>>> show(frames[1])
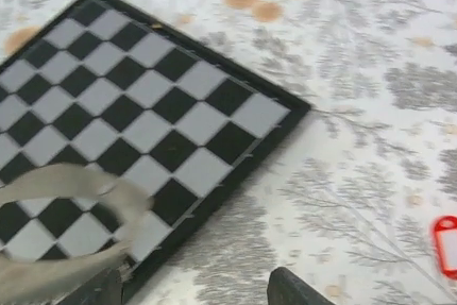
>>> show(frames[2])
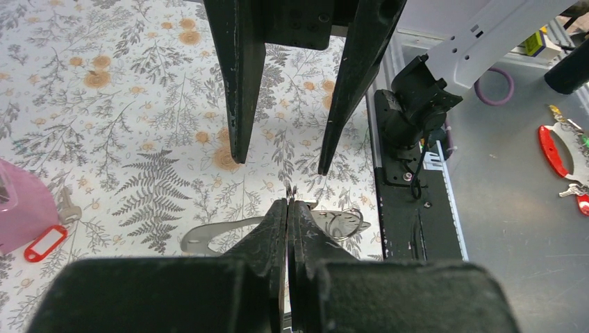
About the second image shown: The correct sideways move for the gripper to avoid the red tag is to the right.
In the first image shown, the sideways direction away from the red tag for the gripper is left.
